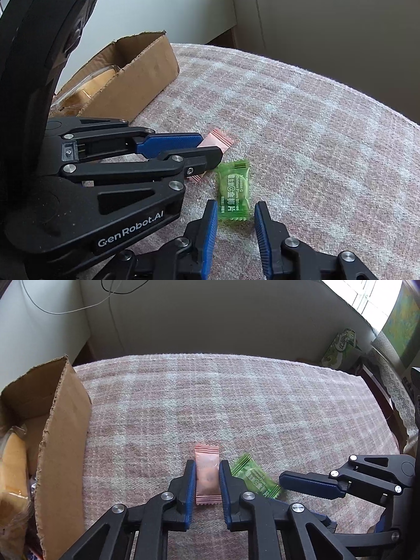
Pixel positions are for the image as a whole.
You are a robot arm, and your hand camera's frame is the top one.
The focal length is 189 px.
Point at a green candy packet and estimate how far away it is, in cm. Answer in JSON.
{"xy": [234, 190], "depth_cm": 13.3}
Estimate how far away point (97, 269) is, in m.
0.11
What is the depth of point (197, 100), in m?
0.19
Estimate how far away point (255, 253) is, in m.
0.11
